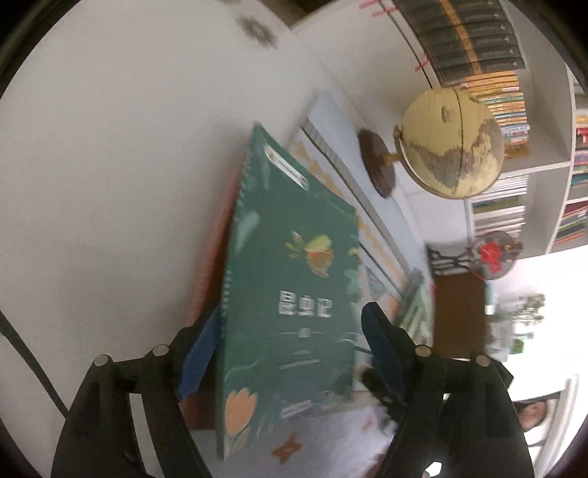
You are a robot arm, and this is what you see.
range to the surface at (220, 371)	0.107 m.
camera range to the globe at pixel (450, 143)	0.229 m.
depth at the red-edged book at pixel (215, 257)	0.132 m.
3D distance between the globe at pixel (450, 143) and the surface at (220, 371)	0.352 m.
